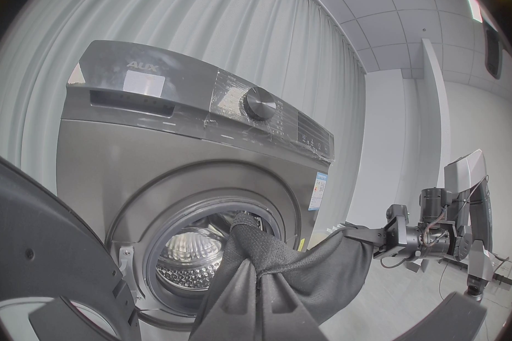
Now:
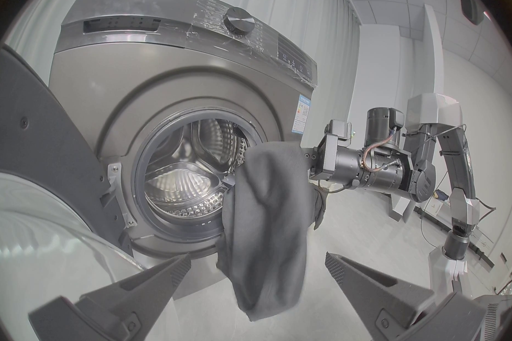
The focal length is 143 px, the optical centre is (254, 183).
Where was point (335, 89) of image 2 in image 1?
[345, 144]
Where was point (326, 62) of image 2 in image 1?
[336, 119]
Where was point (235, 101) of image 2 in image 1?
[253, 190]
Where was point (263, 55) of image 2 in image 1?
[283, 140]
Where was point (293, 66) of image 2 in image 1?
[312, 146]
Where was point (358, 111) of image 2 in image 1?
[369, 162]
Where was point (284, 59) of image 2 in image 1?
[303, 141]
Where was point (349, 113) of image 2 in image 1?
[359, 164]
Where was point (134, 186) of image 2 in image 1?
[146, 269]
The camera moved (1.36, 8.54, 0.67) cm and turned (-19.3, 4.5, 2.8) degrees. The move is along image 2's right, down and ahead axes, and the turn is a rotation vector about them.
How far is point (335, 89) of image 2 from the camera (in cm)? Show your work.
Same point in image 1: (345, 144)
Lens distortion: too large to triangulate
Depth by eye ≈ 143.3 cm
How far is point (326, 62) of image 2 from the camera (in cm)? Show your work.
Same point in image 1: (336, 119)
Lens distortion: too large to triangulate
Depth by eye ≈ 112.8 cm
